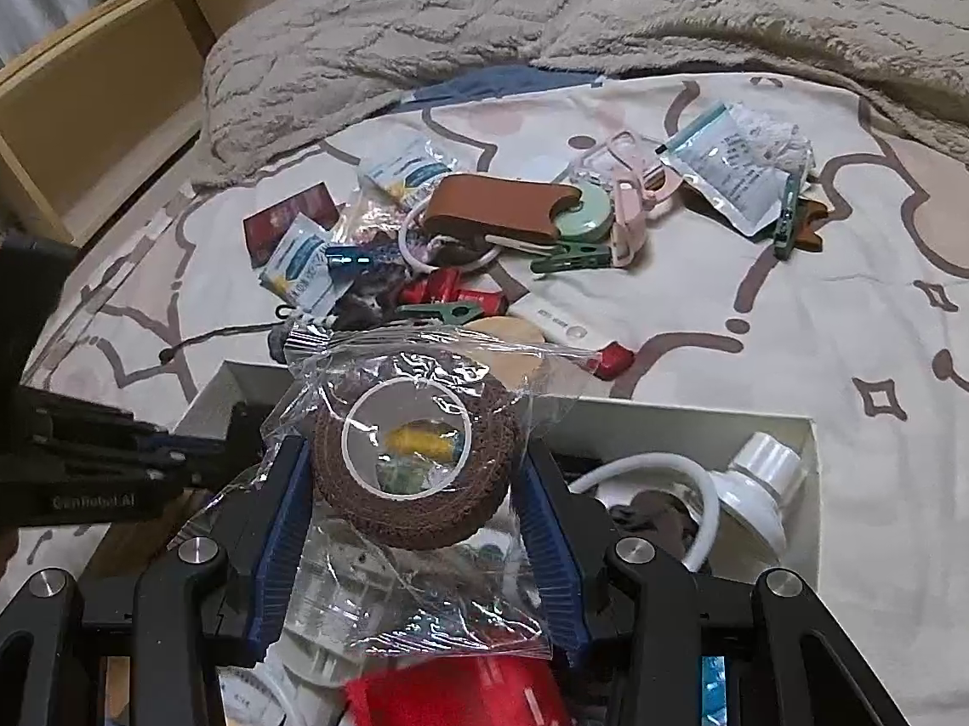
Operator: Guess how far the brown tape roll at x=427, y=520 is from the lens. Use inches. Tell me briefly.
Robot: The brown tape roll at x=427, y=520 has a depth from the camera of 3.9 in.
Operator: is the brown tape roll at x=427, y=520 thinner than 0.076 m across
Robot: yes
